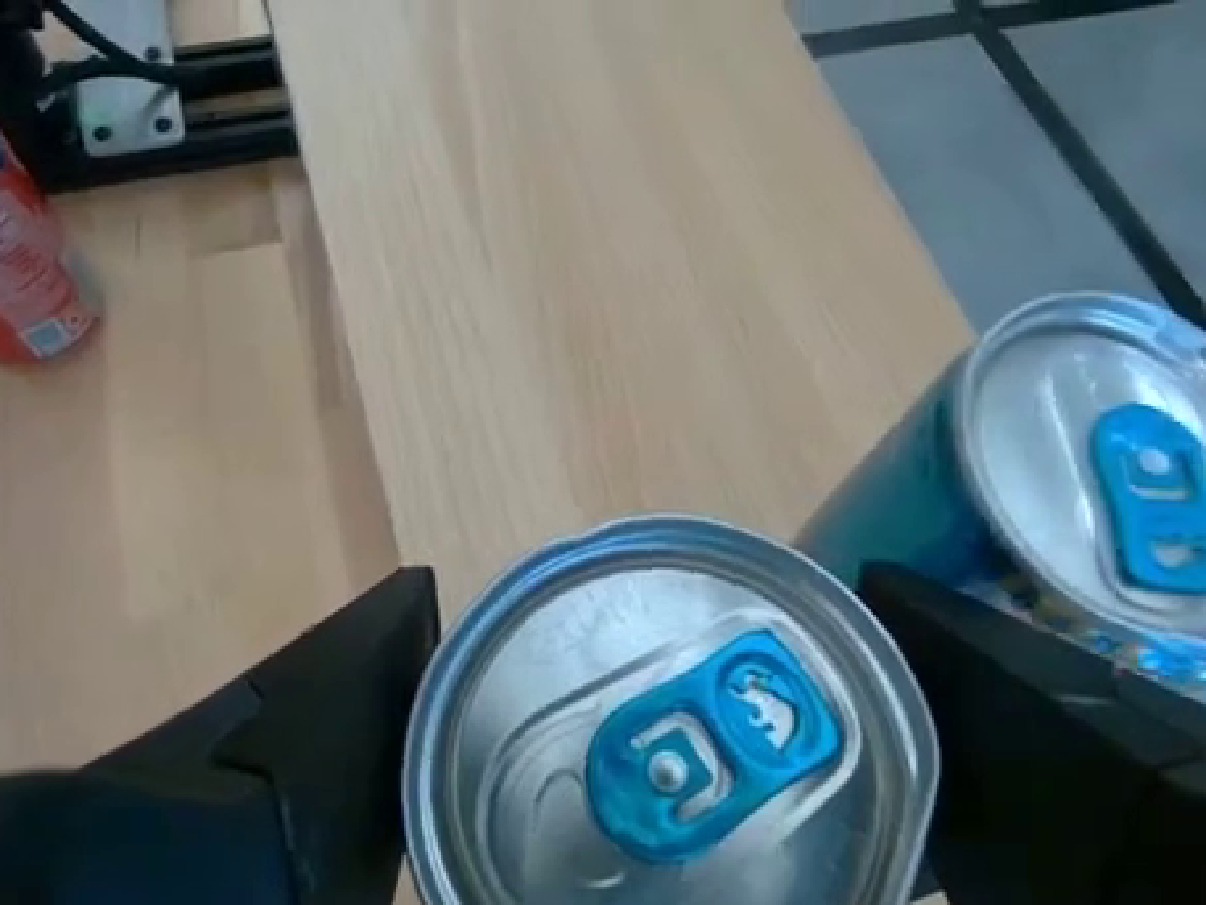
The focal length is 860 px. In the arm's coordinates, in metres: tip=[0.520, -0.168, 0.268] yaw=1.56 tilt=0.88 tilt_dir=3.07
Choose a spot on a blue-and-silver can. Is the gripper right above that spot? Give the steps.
Blue-and-silver can: pixel (1109, 484)
Going straight down, the gripper lands at: (644, 620)
Gap right in the picture: about 0.053 m
Gap up in the picture: about 0.011 m
Picture right, in the arm's axes = (cos(yaw), sin(yaw)) = (cos(1.56), sin(1.56)) = (0.011, 1.000)
Picture up, in the arm's axes = (-sin(yaw), cos(yaw)) = (-1.000, 0.011)
Move = gap right * picture right + gap up * picture up = 0.053 * (0.011, 1.000) + 0.011 * (-1.000, 0.011) = (-0.010, 0.053) m
Goal = tip + move = (0.520, -0.168) + (-0.010, 0.053) = (0.510, -0.115) m
Distance to move = sqrt((-0.010)^2 + 0.053^2) = 0.054 m
Lined up (within 0.02 m)? 0.054 >= 0.02, so no
